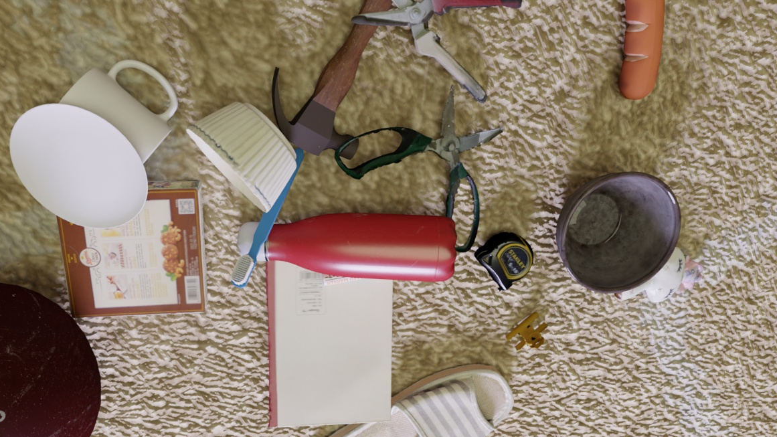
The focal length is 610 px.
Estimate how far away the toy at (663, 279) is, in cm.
77.7
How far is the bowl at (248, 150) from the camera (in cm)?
62.4
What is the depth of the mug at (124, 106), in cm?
61.4
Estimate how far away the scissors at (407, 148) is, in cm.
69.5
